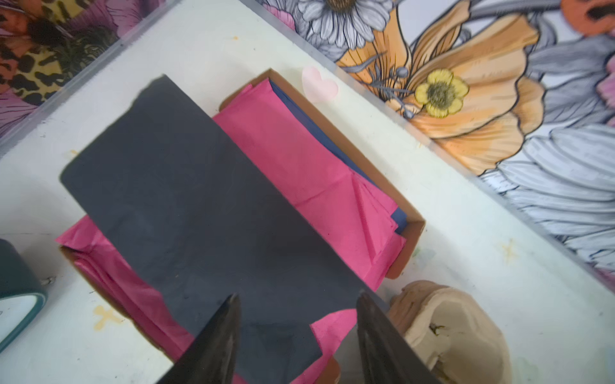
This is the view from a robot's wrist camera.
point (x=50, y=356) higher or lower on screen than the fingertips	lower
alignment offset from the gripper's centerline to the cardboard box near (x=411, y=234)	right: 11.1 centimetres, then down: 4.7 centimetres
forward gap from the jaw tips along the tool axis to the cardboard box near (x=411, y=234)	10.6 centimetres
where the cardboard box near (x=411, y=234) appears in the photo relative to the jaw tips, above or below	above
